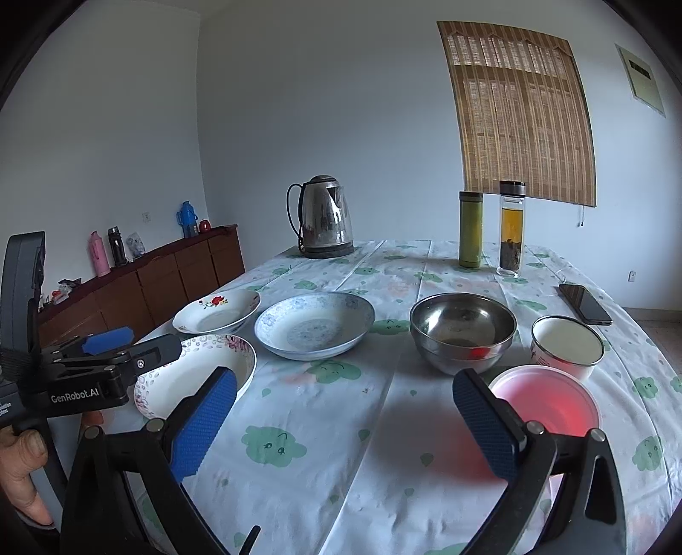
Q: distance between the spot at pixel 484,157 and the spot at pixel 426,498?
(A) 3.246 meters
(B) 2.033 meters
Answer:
(B) 2.033 meters
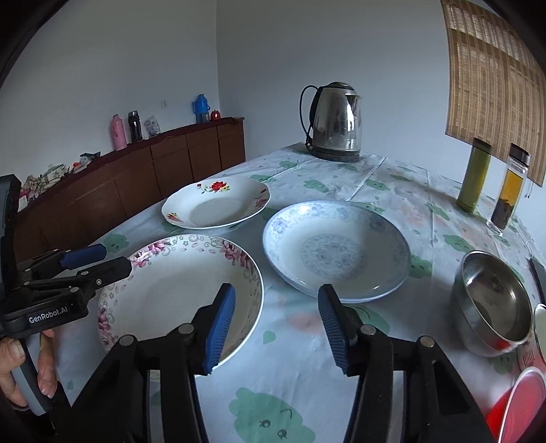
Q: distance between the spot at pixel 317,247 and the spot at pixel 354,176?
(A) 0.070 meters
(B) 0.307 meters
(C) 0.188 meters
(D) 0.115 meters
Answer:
(B) 0.307 meters
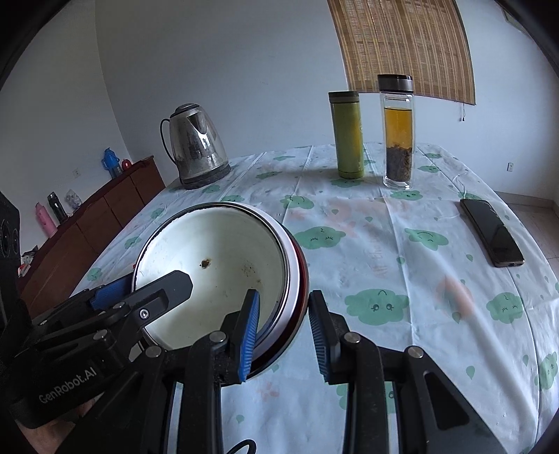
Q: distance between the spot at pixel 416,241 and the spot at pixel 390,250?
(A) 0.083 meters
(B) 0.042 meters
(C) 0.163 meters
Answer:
(B) 0.042 meters
